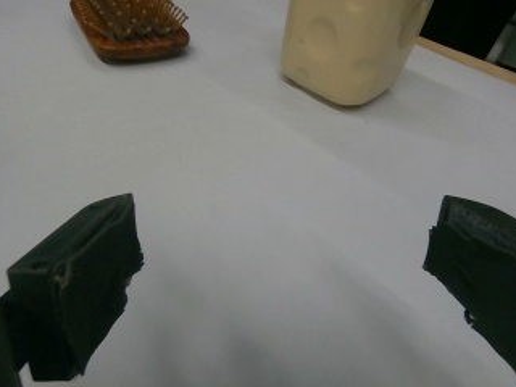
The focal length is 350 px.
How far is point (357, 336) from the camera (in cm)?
14.6
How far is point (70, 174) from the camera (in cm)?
19.3
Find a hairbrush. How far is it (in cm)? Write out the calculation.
Pixel: (133, 29)
Edges: (83, 30), (184, 30)
Size in the image = 184 - 83 = 101 px
Actual size ≈ 8.3 cm
Distance from the camera = focal length × actual size / size in the image = 350 × 8.3 / 101 = 28.8 cm
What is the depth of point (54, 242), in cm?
6.8
